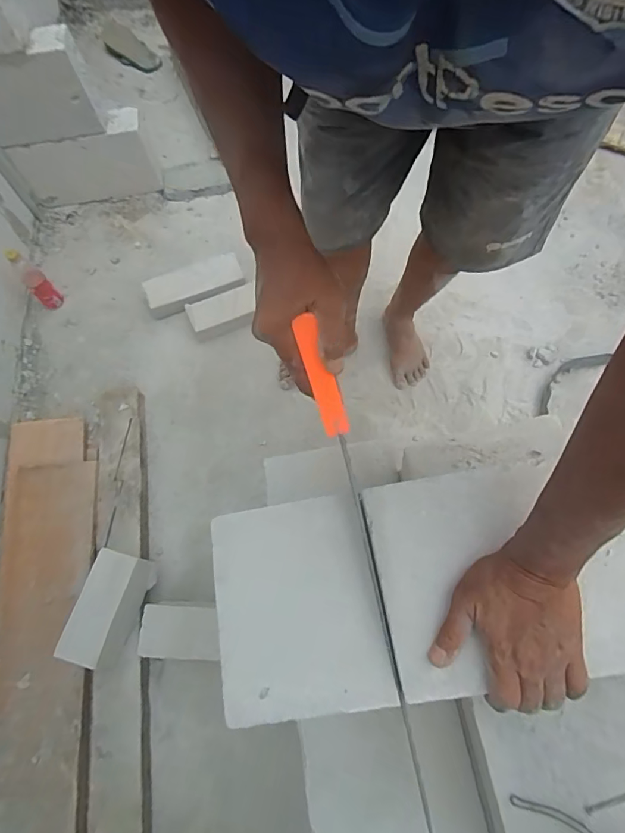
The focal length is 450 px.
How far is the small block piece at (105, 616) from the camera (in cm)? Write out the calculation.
Edge pixels: (132, 556), (81, 667)
Actual size ≈ 24.5 cm
Apparent size = √((132 - 81)² + (667 - 556)²) = 122 px
Distance from the camera = focal length × actual size / apparent size = 450 × 24.5 / 122 = 90.4 cm
